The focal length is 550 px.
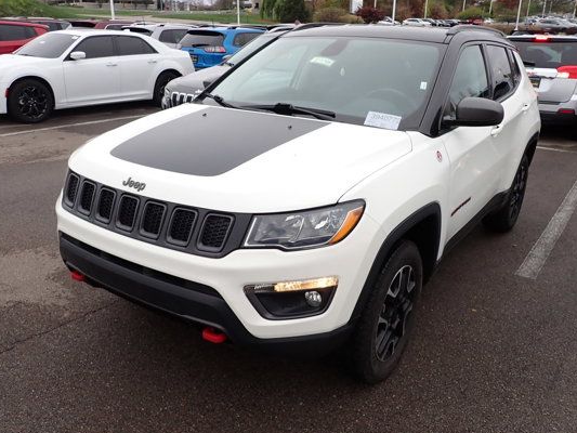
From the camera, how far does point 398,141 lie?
2.88m

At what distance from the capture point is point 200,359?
3.11 metres

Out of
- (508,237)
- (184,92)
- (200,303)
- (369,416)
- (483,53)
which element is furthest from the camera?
(184,92)

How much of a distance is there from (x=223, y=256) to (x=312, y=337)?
52 cm

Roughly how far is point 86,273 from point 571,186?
621 cm

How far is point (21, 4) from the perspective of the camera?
168ft

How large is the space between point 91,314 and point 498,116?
9.00 feet

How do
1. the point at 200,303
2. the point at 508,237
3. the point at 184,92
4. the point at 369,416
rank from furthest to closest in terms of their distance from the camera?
the point at 184,92, the point at 508,237, the point at 369,416, the point at 200,303

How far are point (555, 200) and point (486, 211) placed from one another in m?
2.71

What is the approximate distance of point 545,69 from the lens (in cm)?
916

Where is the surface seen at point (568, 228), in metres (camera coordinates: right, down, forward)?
(2.72, 0.12, 5.48)

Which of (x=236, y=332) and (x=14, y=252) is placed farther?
(x=14, y=252)

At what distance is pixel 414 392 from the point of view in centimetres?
293

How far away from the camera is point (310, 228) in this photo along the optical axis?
7.62 ft

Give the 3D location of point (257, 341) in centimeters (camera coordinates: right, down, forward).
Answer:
(-13, 53, 234)

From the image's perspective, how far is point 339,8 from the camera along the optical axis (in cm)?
6407

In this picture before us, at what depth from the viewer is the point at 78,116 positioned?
36.2 ft

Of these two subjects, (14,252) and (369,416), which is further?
(14,252)

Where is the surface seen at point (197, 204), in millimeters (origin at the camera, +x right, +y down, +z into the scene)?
(-389, -53, 2357)

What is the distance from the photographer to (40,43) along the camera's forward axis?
34.6ft

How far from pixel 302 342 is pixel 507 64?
11.4ft

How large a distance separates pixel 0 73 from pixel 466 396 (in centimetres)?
936

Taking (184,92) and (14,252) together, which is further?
(184,92)
